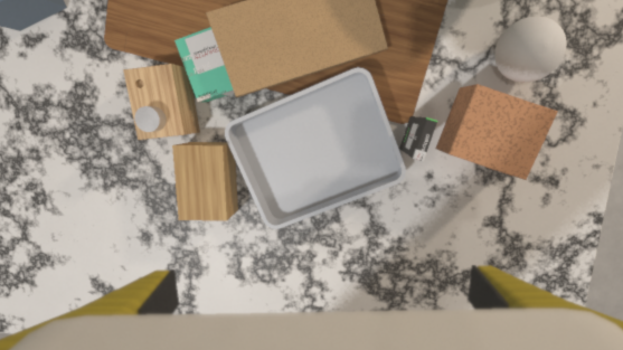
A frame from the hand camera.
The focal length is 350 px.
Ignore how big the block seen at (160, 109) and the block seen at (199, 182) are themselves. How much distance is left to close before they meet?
about 0.8 centimetres

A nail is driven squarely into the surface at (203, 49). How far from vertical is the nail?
about 0°

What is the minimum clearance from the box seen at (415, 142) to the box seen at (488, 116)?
about 2.4 centimetres

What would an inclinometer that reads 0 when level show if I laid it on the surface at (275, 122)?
about 0°

